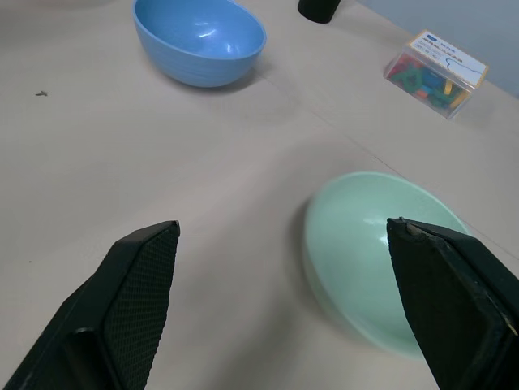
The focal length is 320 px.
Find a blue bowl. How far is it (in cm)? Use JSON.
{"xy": [204, 42], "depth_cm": 36.8}
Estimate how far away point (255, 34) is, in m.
0.350
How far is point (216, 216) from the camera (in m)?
0.258
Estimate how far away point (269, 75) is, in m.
0.397
